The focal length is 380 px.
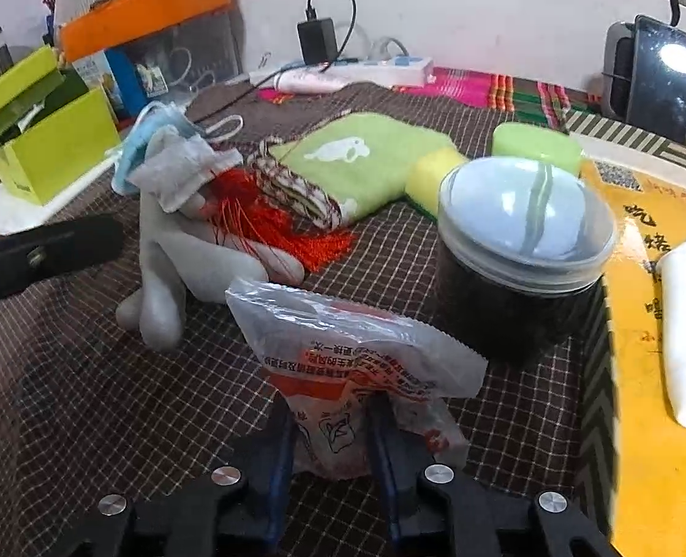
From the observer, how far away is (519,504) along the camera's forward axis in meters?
0.07

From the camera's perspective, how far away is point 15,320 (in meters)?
0.20

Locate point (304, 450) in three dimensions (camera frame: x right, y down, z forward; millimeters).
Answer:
(-12, 54, 109)

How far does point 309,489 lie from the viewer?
0.382ft

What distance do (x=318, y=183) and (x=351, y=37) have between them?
45.5cm

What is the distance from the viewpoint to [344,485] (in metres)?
0.12

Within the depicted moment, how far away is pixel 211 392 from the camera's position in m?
0.15

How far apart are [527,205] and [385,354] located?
0.08 meters

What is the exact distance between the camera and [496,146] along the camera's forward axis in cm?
16.7

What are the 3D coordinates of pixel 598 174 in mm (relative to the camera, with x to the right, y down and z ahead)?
(194, -83, 230)

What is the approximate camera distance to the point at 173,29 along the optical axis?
1.465 ft

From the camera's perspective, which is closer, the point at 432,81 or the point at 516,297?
the point at 516,297

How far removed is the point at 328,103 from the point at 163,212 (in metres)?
0.24

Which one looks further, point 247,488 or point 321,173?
point 321,173

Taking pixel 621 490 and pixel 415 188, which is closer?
pixel 621 490

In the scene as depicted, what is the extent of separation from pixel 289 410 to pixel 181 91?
607mm

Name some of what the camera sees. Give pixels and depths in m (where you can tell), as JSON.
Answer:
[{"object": "plastic packet", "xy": [348, 363], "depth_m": 0.099}, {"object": "yellow tray", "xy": [685, 510]}, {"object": "dark jar", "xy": [519, 277], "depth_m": 0.110}, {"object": "red tassel", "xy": [268, 222], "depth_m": 0.189}]

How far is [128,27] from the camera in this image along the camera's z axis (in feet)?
1.28
